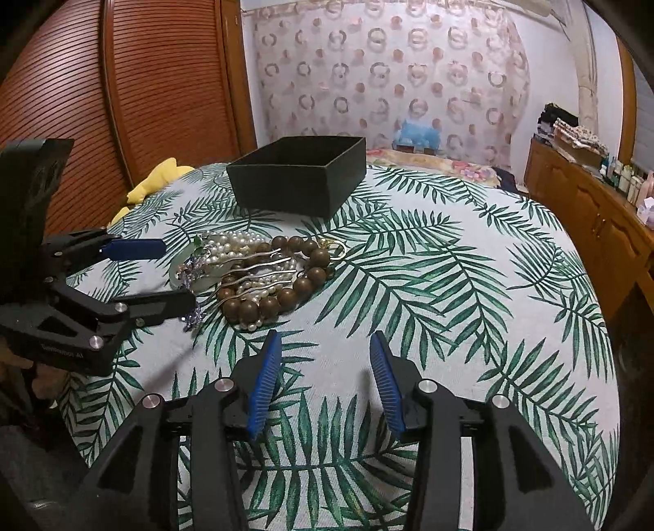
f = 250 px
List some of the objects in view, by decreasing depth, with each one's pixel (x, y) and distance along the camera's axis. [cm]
1. yellow plush toy: [167, 172], 63.3 cm
2. black box: [311, 176], 22.2 cm
3. white pearl necklace: [221, 247], 20.7 cm
4. brown wooden bead bracelet: [281, 275], 19.3 cm

